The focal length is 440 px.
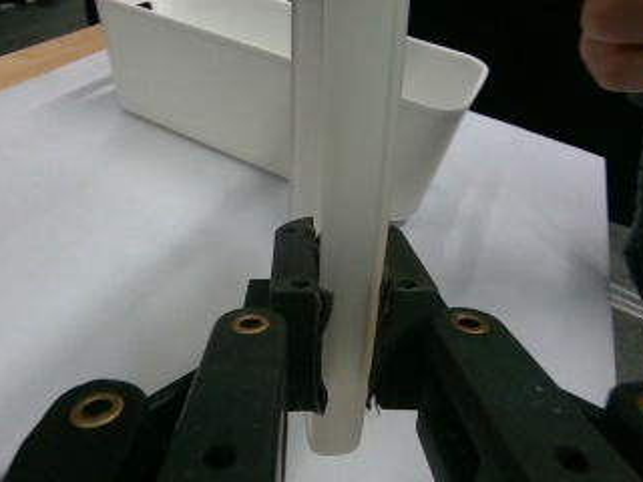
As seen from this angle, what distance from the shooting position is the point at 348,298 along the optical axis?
0.258 ft

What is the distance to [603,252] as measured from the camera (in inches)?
13.40

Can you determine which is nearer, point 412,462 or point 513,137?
point 412,462

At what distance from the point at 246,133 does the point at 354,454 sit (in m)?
0.220

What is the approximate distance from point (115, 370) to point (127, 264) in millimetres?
68

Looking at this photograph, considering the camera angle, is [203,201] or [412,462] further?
[203,201]

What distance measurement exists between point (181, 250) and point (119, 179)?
0.083 m

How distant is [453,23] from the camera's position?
2.130 feet

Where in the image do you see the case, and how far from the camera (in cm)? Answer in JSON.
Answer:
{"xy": [270, 99], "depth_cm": 28.2}

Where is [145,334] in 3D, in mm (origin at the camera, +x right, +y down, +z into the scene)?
(-90, 48, 217)

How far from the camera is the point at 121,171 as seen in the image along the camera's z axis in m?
0.306

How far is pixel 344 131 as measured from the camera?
0.214ft

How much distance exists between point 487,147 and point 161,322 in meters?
0.339

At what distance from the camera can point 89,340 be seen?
0.686ft

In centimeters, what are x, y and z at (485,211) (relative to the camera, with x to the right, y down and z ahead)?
(12.7, -2.3, 34.8)

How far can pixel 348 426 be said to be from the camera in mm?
82

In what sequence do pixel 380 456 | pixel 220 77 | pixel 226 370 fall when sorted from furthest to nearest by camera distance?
pixel 220 77
pixel 380 456
pixel 226 370

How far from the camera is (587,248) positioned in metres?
0.341
